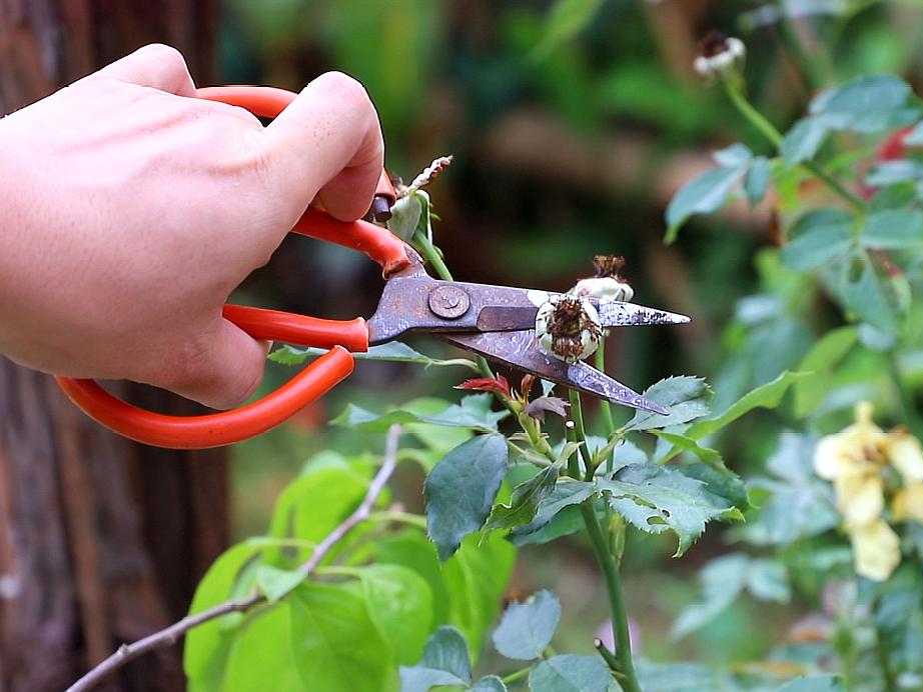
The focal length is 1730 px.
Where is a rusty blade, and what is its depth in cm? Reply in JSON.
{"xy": [482, 308], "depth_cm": 50.2}
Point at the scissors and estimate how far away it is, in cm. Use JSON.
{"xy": [391, 318], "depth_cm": 50.2}
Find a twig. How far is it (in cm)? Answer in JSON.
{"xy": [256, 598], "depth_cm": 55.4}
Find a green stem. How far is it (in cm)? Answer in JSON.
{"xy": [605, 565], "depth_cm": 51.2}
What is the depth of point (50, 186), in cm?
44.7
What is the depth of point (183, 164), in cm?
45.8
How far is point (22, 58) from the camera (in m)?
0.722
